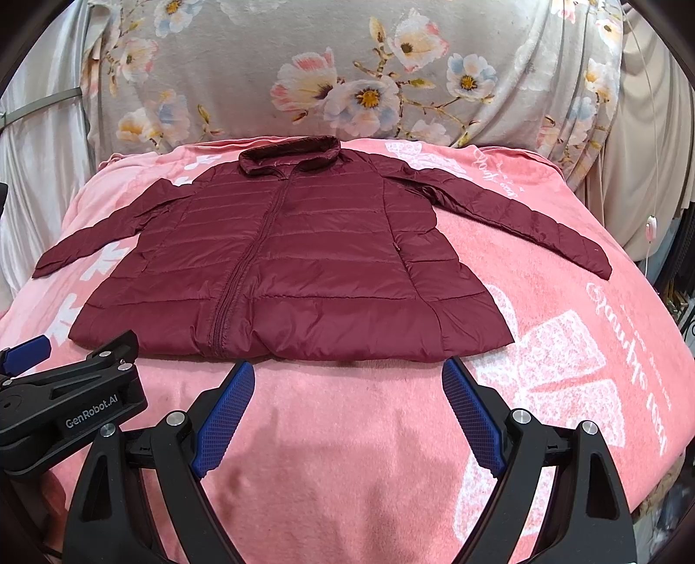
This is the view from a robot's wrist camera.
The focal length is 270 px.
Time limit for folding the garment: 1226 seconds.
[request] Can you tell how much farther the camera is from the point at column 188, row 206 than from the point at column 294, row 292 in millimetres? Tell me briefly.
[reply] Looks like 188 mm.
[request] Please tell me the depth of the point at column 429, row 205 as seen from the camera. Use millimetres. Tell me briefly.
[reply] The point at column 429, row 205 sits about 407 mm away.
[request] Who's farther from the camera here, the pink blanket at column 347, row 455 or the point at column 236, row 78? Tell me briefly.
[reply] The point at column 236, row 78.
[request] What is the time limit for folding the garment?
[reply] 1226 seconds
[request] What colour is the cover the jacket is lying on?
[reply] Pink with white patterns
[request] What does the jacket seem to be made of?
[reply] It seems to be made of a smooth, slightly shiny synthetic fabric with padding inside.
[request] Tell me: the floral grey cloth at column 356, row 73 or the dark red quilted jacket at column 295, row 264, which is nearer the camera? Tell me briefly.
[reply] Closer: the dark red quilted jacket
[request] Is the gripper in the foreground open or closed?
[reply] The gripper is open, with a wide gap between its fingers.
